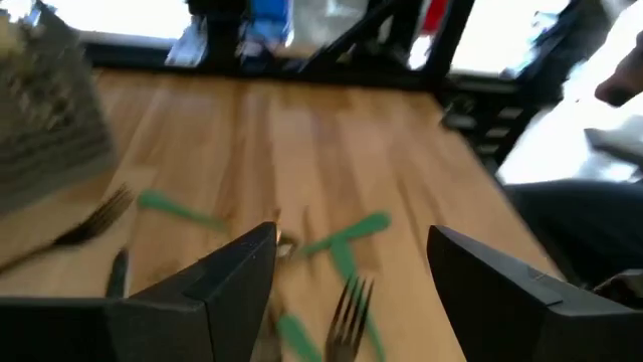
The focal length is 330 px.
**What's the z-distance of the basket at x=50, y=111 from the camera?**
28.6 centimeters

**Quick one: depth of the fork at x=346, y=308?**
27.4 centimeters

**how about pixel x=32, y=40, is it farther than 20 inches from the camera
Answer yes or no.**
no

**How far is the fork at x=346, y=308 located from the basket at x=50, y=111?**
31.2 centimeters

